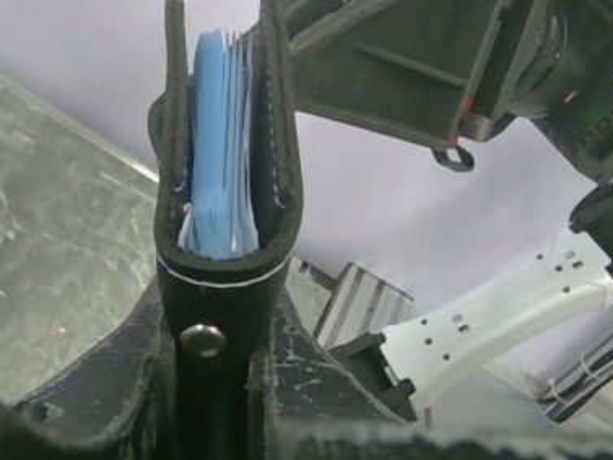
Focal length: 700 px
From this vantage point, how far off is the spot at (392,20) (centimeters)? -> ~21.7 cm
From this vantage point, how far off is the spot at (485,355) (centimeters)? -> ~57.7 cm
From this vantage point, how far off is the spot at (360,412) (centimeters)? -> ~7.7 cm
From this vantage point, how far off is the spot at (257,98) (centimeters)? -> ~11.2 cm
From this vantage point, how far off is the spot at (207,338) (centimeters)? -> ~9.8 cm
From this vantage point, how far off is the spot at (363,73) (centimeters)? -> ~22.0 cm
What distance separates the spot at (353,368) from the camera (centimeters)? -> ~57.5 cm
